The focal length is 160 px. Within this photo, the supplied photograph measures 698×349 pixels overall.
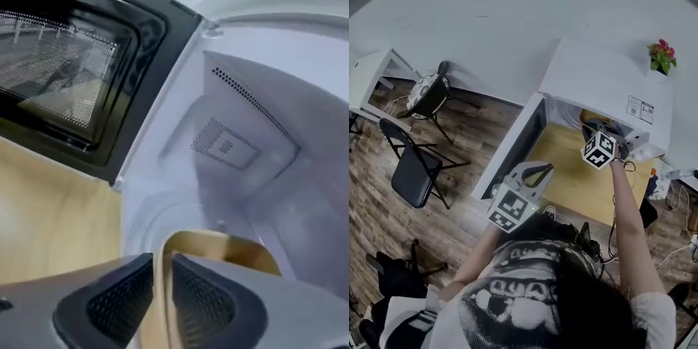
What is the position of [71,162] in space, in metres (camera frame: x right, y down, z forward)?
(-0.156, -0.017, 0.216)

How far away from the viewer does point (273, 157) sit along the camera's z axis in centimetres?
28.6

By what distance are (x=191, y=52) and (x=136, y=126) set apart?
0.101 m

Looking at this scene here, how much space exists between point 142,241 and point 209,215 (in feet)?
0.428

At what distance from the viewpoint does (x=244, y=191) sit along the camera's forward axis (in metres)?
0.342

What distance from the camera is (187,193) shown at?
0.878 feet

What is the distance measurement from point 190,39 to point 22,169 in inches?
10.80

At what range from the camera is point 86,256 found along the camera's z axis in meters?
0.168

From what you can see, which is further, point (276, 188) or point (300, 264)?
point (276, 188)

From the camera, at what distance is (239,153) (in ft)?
0.904

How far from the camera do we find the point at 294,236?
0.250 meters

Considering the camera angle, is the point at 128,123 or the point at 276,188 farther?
the point at 276,188

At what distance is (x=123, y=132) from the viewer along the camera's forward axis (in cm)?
19.0

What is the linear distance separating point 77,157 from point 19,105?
0.388 feet

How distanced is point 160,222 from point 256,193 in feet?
0.807

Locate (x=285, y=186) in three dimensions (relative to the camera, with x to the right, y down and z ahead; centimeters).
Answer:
(22.5, 2.2, 29.8)

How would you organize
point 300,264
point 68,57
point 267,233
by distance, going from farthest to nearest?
point 267,233, point 300,264, point 68,57

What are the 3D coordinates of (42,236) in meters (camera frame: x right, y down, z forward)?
(-0.158, 0.076, 0.151)

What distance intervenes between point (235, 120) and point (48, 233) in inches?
11.18

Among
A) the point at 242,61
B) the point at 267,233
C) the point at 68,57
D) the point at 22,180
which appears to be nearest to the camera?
the point at 242,61

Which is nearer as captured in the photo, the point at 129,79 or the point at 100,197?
the point at 129,79

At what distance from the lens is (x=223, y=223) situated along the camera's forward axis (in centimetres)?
27.1

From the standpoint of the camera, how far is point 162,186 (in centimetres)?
24.8
